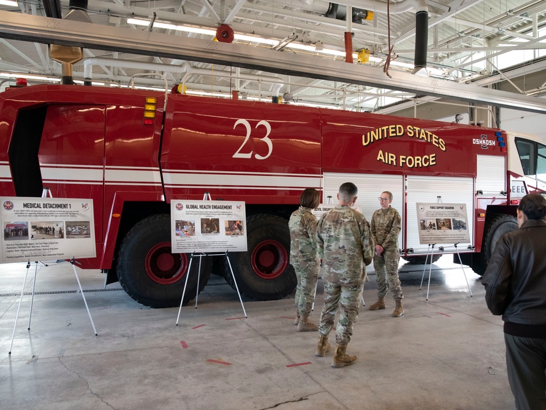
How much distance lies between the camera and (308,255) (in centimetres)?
543

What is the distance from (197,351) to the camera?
4749mm

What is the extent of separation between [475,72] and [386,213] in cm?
1421

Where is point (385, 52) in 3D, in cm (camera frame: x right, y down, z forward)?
(385, -520, 1448)

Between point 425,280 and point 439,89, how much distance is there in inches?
158

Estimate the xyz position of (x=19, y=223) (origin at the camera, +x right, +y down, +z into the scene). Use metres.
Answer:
(-2.99, 0.22, 5.10)

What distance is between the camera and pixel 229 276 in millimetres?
7013

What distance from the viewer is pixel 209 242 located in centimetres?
609

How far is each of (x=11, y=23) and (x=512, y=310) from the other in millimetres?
6799

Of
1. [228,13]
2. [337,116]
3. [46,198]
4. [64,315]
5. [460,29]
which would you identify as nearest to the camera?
[46,198]

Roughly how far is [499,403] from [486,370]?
2.39 feet

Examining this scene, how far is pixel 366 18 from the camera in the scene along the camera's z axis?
10.5 metres

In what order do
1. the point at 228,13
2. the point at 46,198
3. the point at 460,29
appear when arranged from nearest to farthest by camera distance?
1. the point at 46,198
2. the point at 228,13
3. the point at 460,29

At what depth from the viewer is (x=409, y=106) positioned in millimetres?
21810

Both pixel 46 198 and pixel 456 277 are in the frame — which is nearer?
pixel 46 198

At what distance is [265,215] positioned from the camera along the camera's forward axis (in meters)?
7.19

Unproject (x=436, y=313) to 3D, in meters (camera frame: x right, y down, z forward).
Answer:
(2.49, 1.66, 6.45)

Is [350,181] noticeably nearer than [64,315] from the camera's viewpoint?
No

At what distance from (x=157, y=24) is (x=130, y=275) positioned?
6.63 metres

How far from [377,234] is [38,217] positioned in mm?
4742

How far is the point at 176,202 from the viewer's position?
235 inches

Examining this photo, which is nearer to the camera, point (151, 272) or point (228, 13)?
point (151, 272)

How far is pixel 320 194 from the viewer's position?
7316 mm
